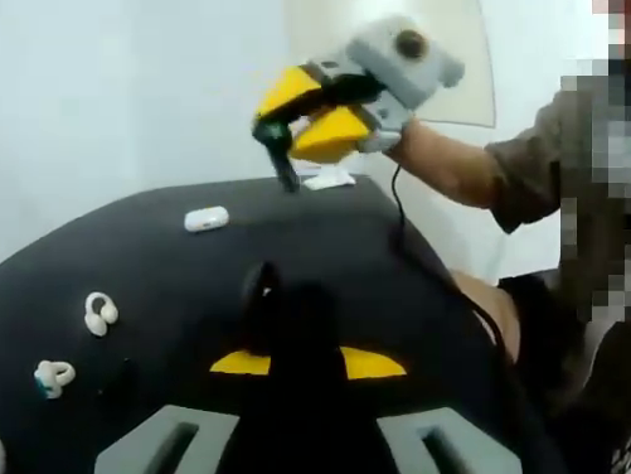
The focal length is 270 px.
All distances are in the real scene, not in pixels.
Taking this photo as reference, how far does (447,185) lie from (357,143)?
194mm

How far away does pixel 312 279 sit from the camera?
0.649ft

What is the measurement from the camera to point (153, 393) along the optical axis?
9.5cm

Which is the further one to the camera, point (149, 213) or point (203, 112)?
point (203, 112)

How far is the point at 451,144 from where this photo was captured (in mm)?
264

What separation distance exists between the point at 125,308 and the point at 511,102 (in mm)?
931

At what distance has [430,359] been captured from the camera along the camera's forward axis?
0.11 metres

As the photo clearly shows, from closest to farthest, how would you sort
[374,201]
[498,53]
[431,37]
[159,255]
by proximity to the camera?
1. [431,37]
2. [159,255]
3. [374,201]
4. [498,53]

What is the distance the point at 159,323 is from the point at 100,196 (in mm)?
625

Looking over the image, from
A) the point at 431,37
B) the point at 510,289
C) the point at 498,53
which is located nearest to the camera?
the point at 431,37

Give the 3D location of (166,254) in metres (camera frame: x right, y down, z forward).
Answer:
(-0.158, 0.020, 0.254)

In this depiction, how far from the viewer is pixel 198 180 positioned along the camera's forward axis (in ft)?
2.29

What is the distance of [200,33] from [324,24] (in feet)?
1.13

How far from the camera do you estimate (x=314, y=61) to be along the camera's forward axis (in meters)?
0.15

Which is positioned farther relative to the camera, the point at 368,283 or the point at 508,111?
the point at 508,111

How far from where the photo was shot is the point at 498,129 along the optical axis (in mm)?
589

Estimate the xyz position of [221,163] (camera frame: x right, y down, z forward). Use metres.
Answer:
(-0.258, -0.199, 0.677)

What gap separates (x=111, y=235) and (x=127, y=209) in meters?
0.19

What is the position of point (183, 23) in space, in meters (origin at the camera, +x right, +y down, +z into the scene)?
(-0.379, -0.608, 0.509)

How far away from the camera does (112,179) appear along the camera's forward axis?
0.57 metres

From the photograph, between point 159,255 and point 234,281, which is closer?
point 234,281

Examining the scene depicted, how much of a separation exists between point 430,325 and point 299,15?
73.1cm

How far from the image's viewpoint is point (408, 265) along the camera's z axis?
20.7cm
